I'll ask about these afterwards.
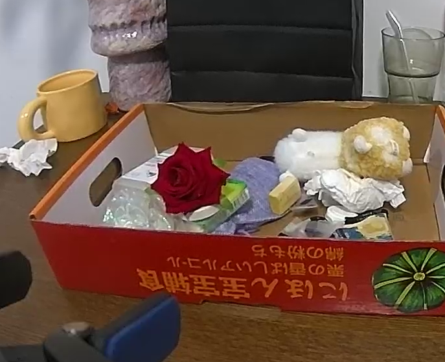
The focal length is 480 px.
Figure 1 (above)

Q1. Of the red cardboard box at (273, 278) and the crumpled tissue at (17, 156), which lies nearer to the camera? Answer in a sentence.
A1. Looking at the red cardboard box at (273, 278) and the crumpled tissue at (17, 156), the camera sits closer to the red cardboard box.

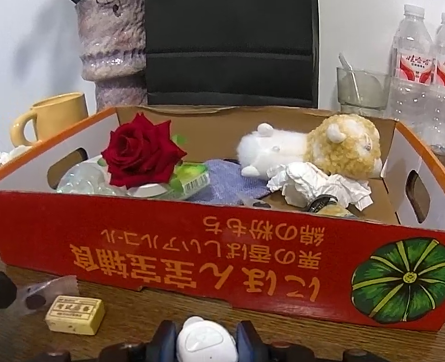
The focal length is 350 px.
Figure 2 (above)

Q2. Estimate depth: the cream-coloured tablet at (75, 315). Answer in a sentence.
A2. Seen from the camera, the cream-coloured tablet at (75, 315) lies at a depth of 175 millimeters.

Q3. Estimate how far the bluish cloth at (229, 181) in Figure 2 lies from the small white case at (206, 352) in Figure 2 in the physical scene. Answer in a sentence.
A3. The bluish cloth at (229, 181) in Figure 2 lies at a distance from the small white case at (206, 352) in Figure 2 of about 232 millimeters.

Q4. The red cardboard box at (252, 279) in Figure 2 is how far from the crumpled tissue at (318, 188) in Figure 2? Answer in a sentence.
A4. The red cardboard box at (252, 279) in Figure 2 lies at a distance from the crumpled tissue at (318, 188) in Figure 2 of about 113 millimeters.

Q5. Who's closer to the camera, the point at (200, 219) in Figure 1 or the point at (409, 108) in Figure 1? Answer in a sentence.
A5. Weighing the point at (200, 219) in Figure 1 against the point at (409, 108) in Figure 1 for camera distance, the nearer is the point at (200, 219) in Figure 1.

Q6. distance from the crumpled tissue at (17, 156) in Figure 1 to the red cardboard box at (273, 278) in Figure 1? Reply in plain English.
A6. Straight-line distance, the crumpled tissue at (17, 156) in Figure 1 to the red cardboard box at (273, 278) in Figure 1: 441 millimeters.

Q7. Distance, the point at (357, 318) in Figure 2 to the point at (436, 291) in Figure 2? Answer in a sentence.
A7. In the real scene, the point at (357, 318) in Figure 2 and the point at (436, 291) in Figure 2 are separated by 48 millimeters, point to point.

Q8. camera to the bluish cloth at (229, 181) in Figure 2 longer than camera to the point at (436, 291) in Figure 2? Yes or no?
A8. yes

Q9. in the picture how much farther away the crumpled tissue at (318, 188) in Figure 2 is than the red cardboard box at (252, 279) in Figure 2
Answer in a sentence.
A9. Behind the red cardboard box at (252, 279) in Figure 2, at a greater camera distance, sits the crumpled tissue at (318, 188) in Figure 2, by 85 millimeters.

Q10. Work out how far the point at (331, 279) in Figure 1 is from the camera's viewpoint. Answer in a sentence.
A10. The camera is separated from the point at (331, 279) in Figure 1 by 305 millimeters.

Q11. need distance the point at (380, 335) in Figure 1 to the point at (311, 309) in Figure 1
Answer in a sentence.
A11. Between the point at (380, 335) in Figure 1 and the point at (311, 309) in Figure 1, the distance is 52 millimeters.

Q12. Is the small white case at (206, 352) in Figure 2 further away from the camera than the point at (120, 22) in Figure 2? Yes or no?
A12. no

